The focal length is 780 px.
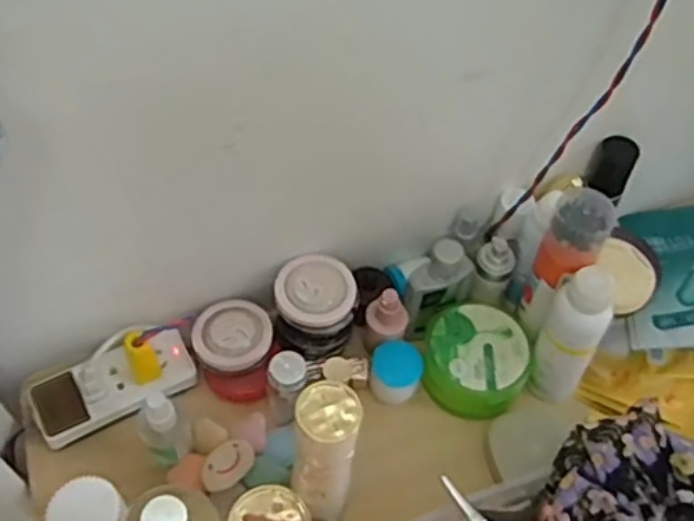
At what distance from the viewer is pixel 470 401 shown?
70.7 cm

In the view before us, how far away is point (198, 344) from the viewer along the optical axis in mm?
704

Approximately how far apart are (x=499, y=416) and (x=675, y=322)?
0.202 meters

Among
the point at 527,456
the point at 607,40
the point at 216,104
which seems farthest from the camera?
the point at 527,456

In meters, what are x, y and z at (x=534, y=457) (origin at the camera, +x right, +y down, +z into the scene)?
(0.166, 0.176, 0.689)

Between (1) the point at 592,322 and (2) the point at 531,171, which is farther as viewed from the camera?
(2) the point at 531,171

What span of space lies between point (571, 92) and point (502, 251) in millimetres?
158

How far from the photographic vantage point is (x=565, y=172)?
2.425ft

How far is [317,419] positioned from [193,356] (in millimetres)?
230

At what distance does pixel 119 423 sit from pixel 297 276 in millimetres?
205

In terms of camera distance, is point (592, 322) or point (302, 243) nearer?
point (592, 322)

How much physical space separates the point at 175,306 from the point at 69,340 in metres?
0.100

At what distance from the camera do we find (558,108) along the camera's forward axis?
26.43 inches

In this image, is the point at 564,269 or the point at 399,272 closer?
the point at 564,269

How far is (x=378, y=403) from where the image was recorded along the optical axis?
2.403ft

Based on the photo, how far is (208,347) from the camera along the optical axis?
2.303ft

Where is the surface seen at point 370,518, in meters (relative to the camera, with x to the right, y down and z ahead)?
(0.021, 0.236, 0.708)

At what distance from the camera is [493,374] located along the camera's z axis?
69.9 cm

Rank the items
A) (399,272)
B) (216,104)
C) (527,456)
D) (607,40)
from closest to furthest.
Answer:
(216,104) < (607,40) < (527,456) < (399,272)

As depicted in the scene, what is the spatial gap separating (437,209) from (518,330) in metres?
0.137

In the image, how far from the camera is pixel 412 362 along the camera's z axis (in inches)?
28.21

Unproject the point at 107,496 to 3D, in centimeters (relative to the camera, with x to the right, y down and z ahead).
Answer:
(-17.0, 16.8, 55.2)

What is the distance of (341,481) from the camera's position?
60.5 cm
